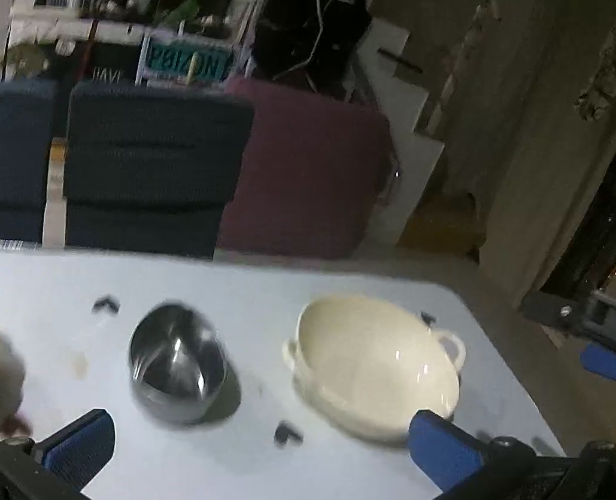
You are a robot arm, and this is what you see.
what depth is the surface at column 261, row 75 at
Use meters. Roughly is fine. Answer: The depth is 1.73 m.
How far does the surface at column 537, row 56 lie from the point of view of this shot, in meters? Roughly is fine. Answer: It's roughly 2.19 m from the lens.
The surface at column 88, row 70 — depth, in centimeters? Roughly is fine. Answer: The camera is 158 cm from the surface at column 88, row 70.
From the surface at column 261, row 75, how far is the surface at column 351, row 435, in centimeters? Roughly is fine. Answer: Roughly 162 cm in a straight line.
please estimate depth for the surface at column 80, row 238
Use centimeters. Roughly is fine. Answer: That's 88 cm.
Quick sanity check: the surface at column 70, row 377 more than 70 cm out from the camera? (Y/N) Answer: N.
